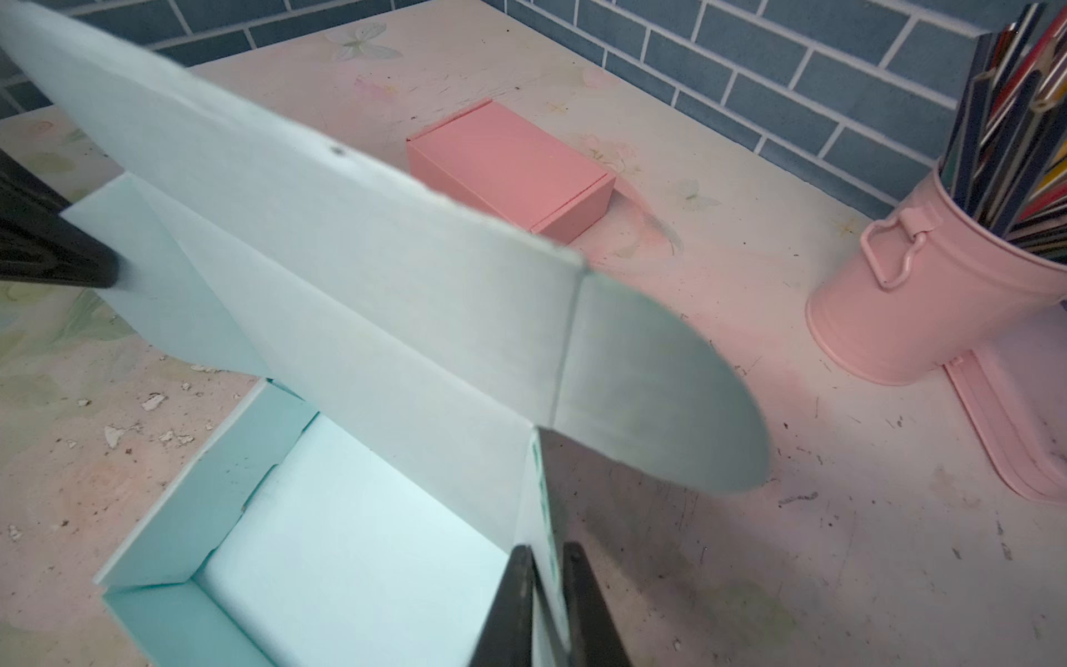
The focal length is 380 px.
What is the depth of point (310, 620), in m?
0.188
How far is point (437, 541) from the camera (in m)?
0.208
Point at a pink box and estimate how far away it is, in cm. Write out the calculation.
Position in the image: (487, 158)
Opposite edges: (428, 127), (604, 213)
Apparent size = sqrt((604 - 428)**2 + (213 - 127)**2) = 196 px
Physical size ~ 17.3 cm
Depth = focal length * physical size / apparent size = 380 * 17.3 / 196 = 33.5 cm
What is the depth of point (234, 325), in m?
0.164
